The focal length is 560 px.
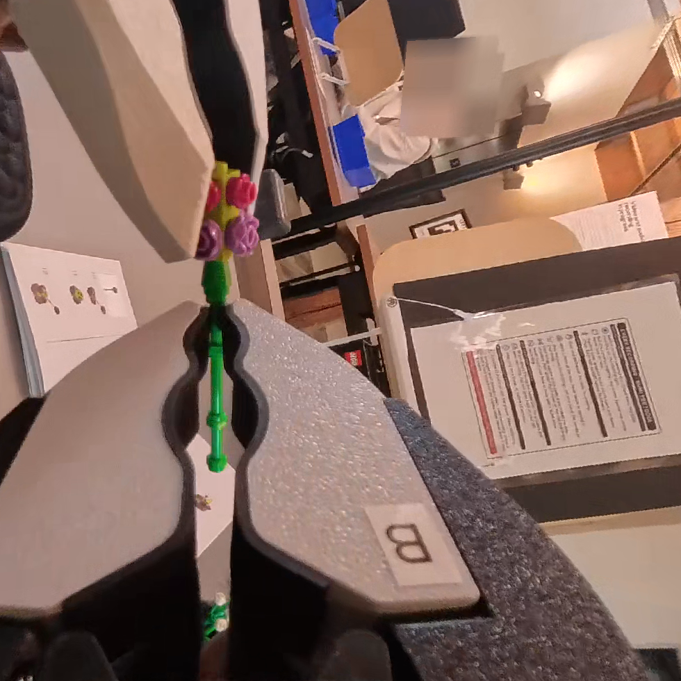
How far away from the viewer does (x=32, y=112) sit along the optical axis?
12.19 inches

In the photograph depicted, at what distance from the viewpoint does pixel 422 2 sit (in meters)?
1.993

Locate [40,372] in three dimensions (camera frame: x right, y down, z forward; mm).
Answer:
(-155, 17, 260)

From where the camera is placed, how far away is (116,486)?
73 millimetres

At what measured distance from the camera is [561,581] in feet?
0.243

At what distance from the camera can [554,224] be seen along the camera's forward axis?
70.8cm

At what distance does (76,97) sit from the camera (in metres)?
0.081

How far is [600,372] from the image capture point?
678mm

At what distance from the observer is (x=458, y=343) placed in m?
0.673

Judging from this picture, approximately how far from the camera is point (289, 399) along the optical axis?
0.313 feet

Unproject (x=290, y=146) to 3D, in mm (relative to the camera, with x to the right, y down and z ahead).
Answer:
(-204, -685, 1990)
